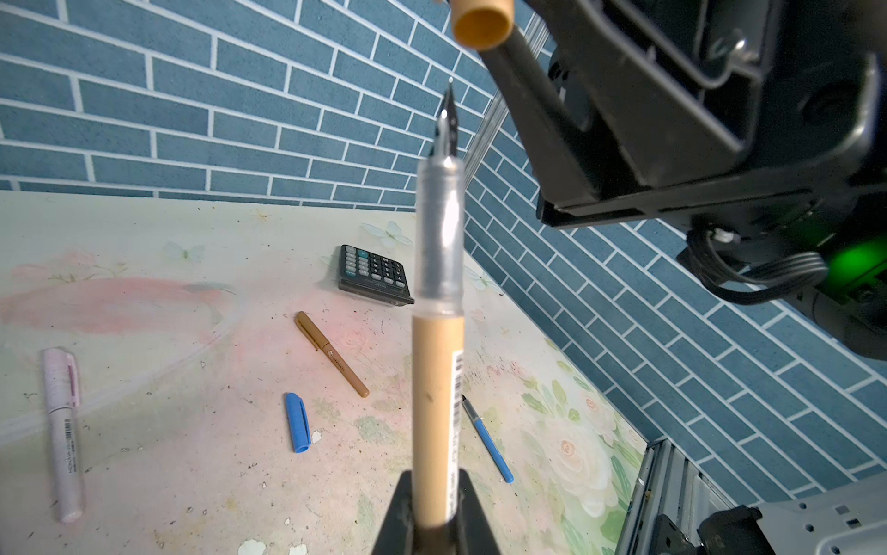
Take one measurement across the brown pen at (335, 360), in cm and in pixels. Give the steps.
Actual span ≈ 13.7 cm
Opposite edges: (296, 314), (366, 396)
Span in the image = √((366 - 296)² + (396 - 314)²) = 108 px
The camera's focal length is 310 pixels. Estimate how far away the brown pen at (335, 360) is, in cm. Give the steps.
Distance = focal length · actual span / span in the image = 310 · 13.7 / 108 = 39.3 cm
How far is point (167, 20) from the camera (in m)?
0.345
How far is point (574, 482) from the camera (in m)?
0.450
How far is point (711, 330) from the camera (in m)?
0.570
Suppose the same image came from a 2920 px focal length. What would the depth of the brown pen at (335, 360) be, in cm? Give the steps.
Distance = focal length · actual span / span in the image = 2920 · 13.7 / 108 = 370.4 cm
